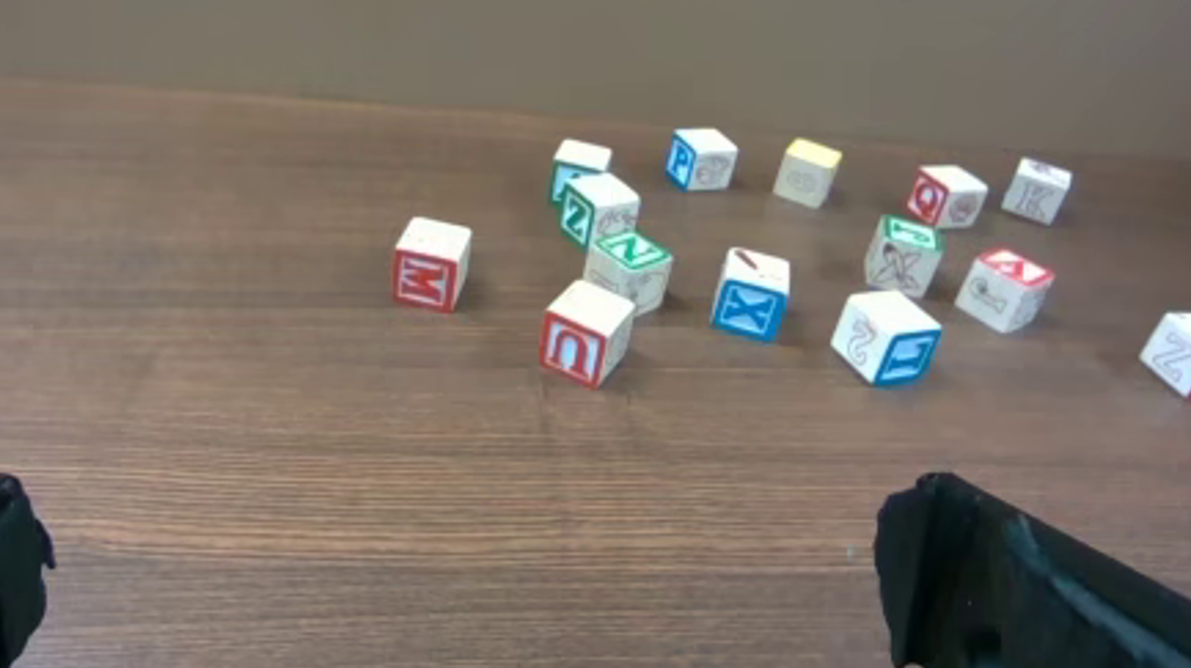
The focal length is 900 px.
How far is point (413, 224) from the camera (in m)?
0.429
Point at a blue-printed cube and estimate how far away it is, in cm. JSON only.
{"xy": [752, 303], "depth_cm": 42.1}
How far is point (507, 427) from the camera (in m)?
0.356
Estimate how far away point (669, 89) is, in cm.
63.6
